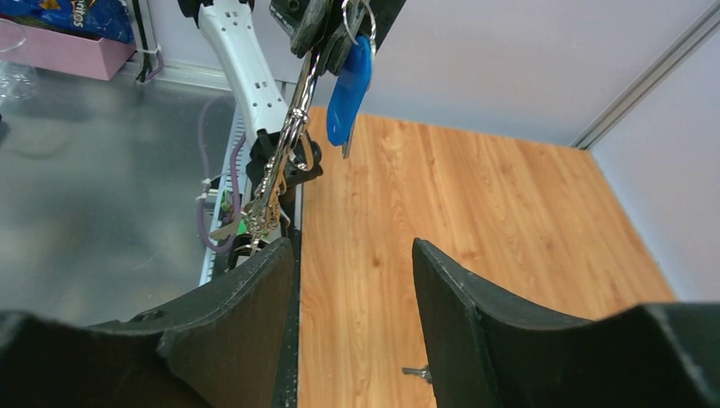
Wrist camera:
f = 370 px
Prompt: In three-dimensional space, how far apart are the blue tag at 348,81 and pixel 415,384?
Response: 444 mm.

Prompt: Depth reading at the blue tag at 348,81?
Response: 135 mm.

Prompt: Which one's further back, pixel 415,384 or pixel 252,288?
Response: Pixel 415,384.

